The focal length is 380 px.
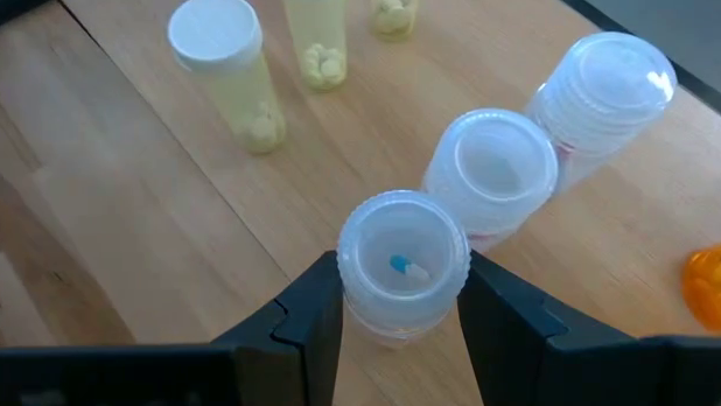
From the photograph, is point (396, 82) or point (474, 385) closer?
point (474, 385)

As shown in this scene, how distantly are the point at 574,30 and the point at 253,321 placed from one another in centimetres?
20.8

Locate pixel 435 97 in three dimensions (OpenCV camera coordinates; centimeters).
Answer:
(3.5, -4.9, 17.5)

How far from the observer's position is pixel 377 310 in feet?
0.291

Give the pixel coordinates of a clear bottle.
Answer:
[403,267]

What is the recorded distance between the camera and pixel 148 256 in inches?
11.63

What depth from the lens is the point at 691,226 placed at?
0.154m

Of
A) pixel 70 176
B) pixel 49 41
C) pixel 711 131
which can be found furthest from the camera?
pixel 49 41

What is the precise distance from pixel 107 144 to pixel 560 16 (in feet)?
1.166

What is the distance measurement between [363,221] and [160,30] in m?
0.166

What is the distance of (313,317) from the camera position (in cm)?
6.7

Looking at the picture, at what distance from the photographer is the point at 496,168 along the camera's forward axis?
98 mm

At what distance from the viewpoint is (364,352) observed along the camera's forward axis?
138mm

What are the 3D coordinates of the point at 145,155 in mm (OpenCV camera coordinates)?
(-186, -41, 326)

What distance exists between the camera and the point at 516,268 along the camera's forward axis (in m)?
0.148

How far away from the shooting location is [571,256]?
0.149 meters

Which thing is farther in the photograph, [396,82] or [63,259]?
[63,259]
